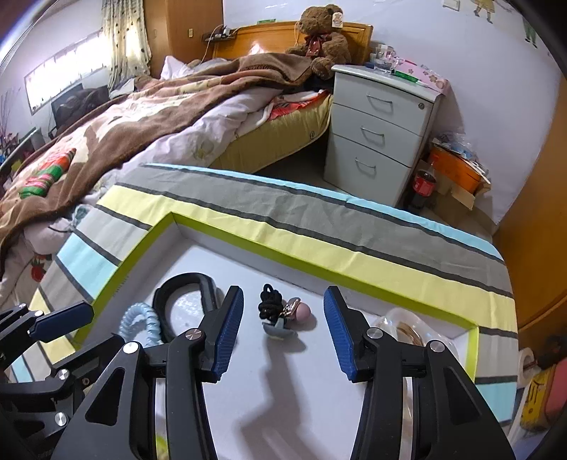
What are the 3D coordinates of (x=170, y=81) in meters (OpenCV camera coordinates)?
(-0.693, -0.974, 0.961)

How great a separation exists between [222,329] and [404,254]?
7.09 inches

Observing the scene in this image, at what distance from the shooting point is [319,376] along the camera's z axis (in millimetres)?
124

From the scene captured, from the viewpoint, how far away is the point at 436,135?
2.698ft

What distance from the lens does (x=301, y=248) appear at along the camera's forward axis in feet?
0.64

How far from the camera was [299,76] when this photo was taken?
755 millimetres

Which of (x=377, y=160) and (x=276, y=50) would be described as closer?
(x=377, y=160)

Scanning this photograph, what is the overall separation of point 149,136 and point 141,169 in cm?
29.5

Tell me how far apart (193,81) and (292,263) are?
1211mm

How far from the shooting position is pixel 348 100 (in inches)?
27.30

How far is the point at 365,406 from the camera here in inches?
1.88

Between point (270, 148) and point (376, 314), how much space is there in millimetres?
690

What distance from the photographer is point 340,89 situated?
26.87 inches

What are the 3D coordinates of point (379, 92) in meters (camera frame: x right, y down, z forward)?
(0.348, -0.516, 0.593)

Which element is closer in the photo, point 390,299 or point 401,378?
point 401,378

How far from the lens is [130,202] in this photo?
23.7cm
